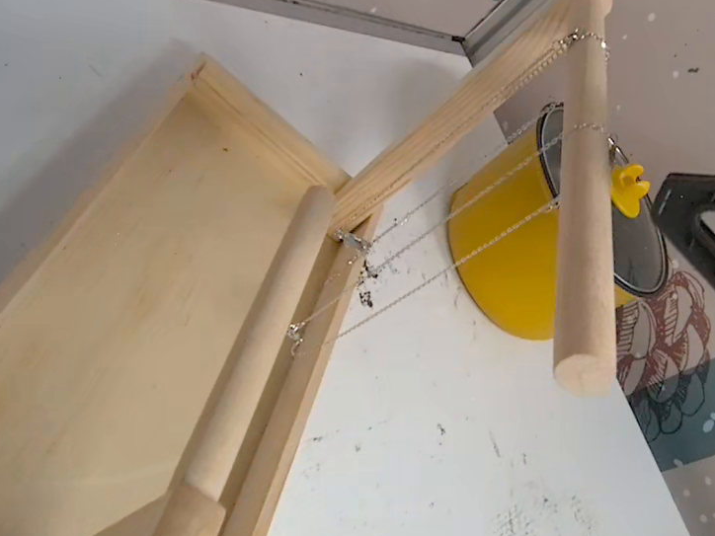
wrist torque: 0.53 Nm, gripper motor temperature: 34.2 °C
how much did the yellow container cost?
i can't tell its price from a photo.

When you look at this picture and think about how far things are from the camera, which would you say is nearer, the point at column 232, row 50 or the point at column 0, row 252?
The point at column 0, row 252 is closest.

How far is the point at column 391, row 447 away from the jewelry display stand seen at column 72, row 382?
My estimate is 193 mm.

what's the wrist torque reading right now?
the wrist torque is 0.53 Nm.

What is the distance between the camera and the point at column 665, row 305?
I'd estimate 669 mm.

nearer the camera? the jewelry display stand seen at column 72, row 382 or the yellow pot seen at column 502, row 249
The jewelry display stand is the nearer one.

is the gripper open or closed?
can't tell, too little of it shows

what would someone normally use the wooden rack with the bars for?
it's normally used for hanging and displaying jewelry.

